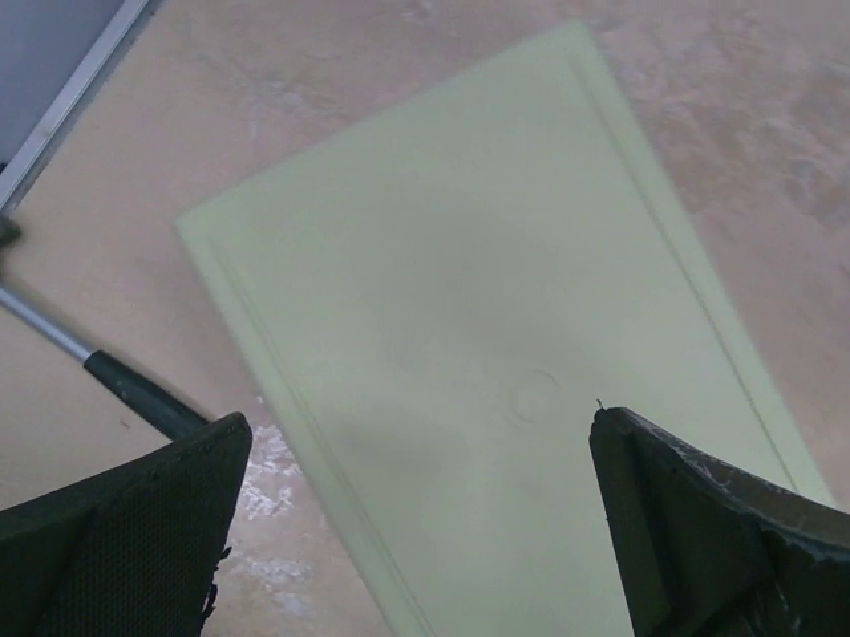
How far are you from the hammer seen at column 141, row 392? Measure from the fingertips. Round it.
21 cm
